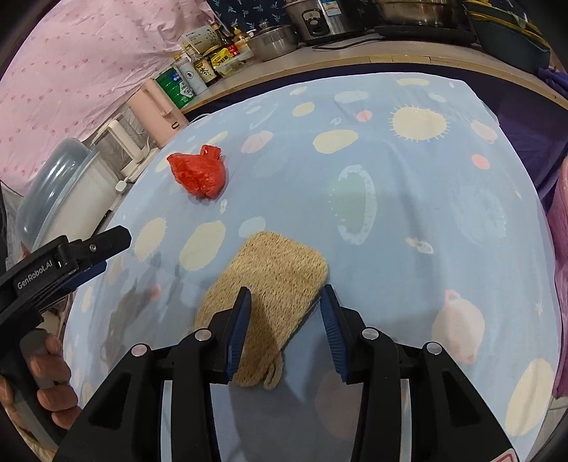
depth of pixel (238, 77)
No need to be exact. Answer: The estimated depth of pixel (238, 77) from the camera is 57 centimeters.
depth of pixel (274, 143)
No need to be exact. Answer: The estimated depth of pixel (274, 143) from the camera is 24 centimeters.
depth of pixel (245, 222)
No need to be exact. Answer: The estimated depth of pixel (245, 222) from the camera is 18 centimeters.
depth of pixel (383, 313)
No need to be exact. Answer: The estimated depth of pixel (383, 313) from the camera is 11 centimeters.
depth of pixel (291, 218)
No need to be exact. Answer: The estimated depth of pixel (291, 218) from the camera is 17 centimeters.
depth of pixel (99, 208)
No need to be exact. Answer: The estimated depth of pixel (99, 208) from the camera is 49 centimeters.
